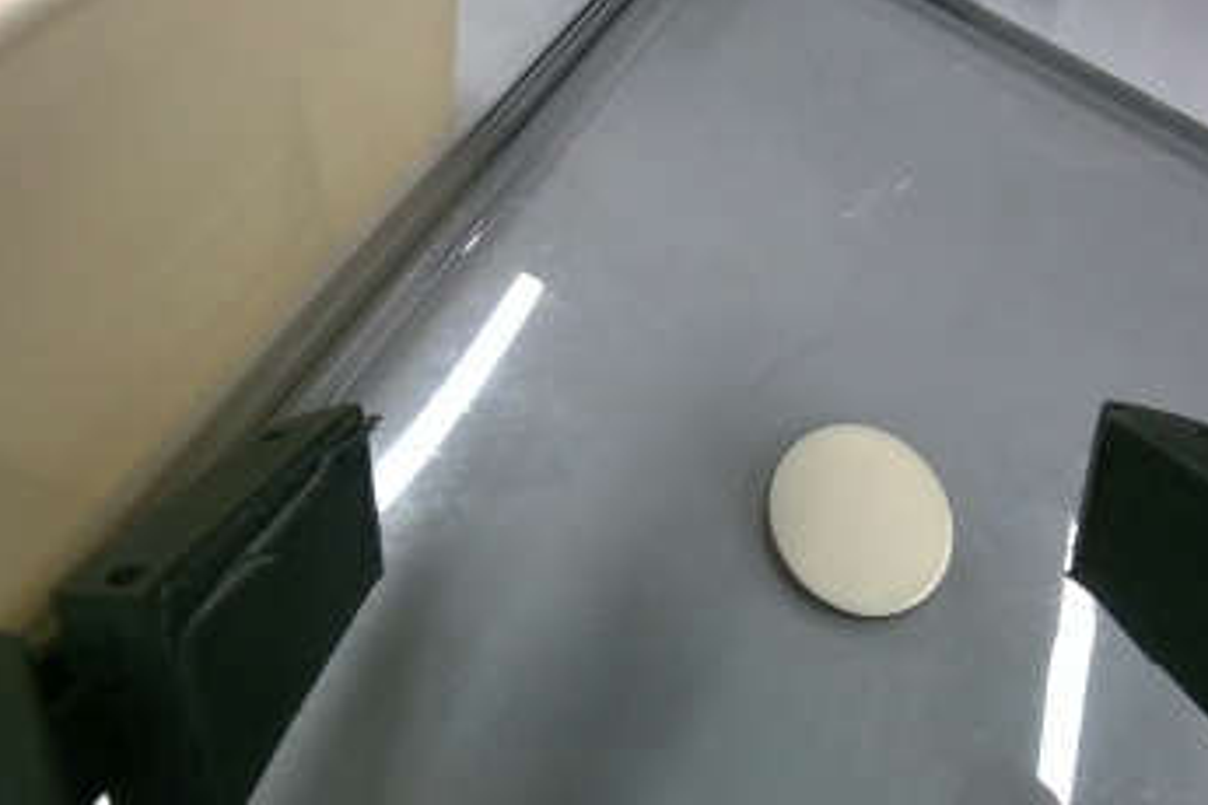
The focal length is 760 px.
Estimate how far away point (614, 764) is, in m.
0.117
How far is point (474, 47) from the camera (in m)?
0.169
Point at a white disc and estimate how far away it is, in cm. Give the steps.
Location: (859, 516)
Endpoints: (788, 450), (932, 594)
Apparent span = √((932 - 788)² + (594 - 450)²) = 204 px
Physical span ≈ 3.6 cm
Distance from the camera = focal length × physical span / apparent span = 760 × 3.6 / 204 = 13.4 cm
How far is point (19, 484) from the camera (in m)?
0.093
